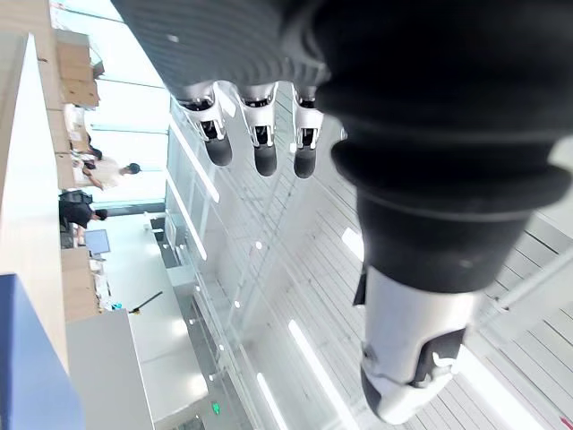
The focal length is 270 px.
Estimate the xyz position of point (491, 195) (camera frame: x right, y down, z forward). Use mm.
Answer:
(65, -9, 88)

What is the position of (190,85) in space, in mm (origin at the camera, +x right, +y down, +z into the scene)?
(-29, -39, 77)

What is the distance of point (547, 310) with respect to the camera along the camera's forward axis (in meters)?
1.717

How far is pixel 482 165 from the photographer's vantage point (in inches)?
3.51

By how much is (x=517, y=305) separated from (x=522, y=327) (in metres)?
0.171

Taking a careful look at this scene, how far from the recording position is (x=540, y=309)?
68.58 inches

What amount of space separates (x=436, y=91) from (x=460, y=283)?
80mm

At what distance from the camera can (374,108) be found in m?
0.080

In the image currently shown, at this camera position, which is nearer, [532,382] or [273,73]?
[273,73]

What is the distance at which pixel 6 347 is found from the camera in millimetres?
96

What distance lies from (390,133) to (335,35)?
0.037 meters

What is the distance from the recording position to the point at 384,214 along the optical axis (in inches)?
4.36

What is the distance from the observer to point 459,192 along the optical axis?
0.090m

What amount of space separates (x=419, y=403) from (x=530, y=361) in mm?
2462

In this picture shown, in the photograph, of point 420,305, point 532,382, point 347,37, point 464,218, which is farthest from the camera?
point 532,382

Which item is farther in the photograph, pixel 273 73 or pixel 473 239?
pixel 473 239

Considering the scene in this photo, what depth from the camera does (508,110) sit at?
0.073m

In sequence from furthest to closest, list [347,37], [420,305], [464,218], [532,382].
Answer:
[532,382], [420,305], [464,218], [347,37]

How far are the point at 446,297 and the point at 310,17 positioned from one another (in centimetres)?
12.1

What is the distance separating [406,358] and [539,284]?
85.81 inches

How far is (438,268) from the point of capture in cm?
11.3

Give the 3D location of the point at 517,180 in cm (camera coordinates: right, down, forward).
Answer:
(7.3, -1.4, 8.8)

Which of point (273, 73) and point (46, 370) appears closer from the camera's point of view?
point (273, 73)
